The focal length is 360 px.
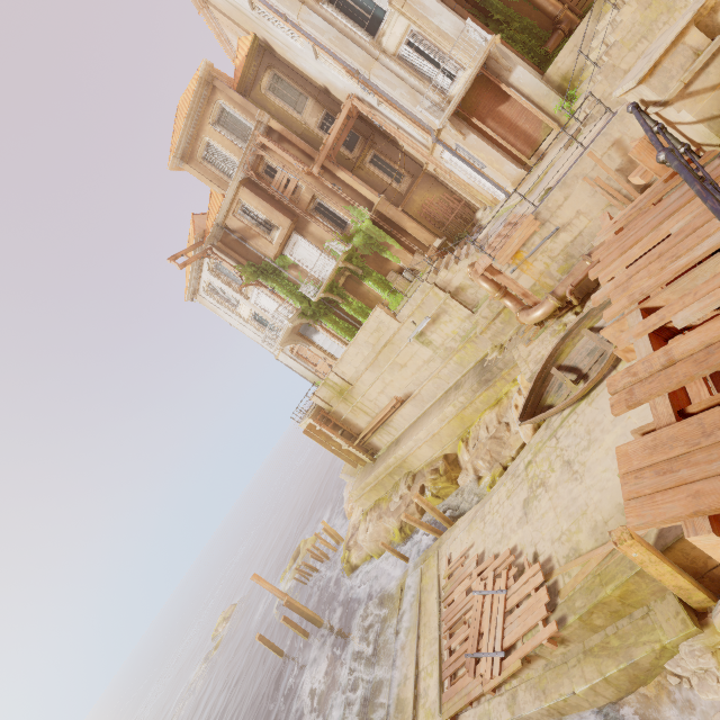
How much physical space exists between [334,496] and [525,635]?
36.9 m

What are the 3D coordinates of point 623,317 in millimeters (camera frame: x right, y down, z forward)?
(2423, -387, 3307)

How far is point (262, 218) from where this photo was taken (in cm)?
2317

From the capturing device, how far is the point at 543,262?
12.2 m

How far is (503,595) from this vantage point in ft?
33.4

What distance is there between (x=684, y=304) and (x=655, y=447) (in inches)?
49.7

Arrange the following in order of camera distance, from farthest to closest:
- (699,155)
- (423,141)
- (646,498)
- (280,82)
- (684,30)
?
(280,82)
(423,141)
(699,155)
(684,30)
(646,498)

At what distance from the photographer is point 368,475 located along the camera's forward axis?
73.7 feet

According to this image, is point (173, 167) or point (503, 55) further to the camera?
point (173, 167)

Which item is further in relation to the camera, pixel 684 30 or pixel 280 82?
pixel 280 82

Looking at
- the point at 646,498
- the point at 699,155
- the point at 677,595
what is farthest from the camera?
the point at 677,595

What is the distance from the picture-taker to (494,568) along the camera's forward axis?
37.2 ft

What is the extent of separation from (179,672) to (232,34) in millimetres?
90990

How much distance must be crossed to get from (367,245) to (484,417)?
12.4 m

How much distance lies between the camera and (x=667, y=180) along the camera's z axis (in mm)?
4230

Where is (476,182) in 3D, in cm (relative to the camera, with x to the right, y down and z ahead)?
(615, -936, 1902)

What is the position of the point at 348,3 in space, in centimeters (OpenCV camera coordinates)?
(-51, -1530, 1547)

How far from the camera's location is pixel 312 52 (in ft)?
59.2

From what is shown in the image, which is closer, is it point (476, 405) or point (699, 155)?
point (699, 155)

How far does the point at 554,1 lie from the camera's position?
14867mm

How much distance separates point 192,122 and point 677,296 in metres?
26.5

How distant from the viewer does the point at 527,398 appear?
40.6 ft

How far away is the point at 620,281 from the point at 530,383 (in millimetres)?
9783
